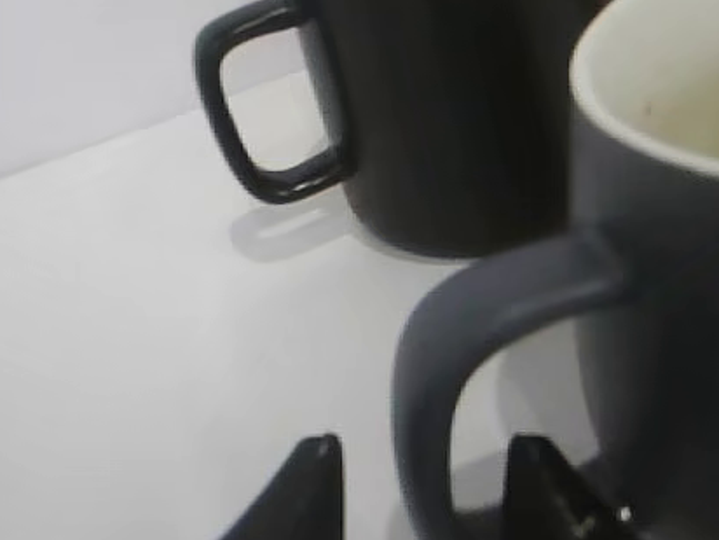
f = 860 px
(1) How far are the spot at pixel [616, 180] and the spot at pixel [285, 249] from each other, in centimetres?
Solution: 17.1 cm.
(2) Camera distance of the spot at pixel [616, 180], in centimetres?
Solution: 10.3 cm.
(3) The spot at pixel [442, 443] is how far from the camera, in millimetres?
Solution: 116 mm.
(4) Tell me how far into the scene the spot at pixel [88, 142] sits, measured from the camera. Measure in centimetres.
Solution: 38.4 cm.
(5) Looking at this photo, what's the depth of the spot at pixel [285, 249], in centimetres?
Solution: 26.5 cm.
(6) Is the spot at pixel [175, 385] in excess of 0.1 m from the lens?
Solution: Yep.
